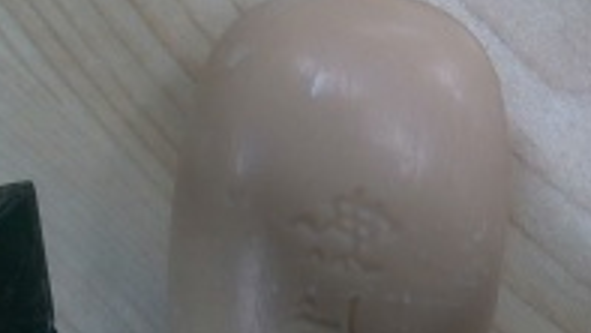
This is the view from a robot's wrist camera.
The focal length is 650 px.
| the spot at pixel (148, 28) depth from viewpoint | 4.9 inches |
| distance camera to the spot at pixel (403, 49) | 4.0 inches |
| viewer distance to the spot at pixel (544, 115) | 4.9 inches |
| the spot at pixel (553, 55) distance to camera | 4.8 inches |
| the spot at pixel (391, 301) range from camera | 4.0 inches |
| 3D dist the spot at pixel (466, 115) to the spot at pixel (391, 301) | 1.3 inches |
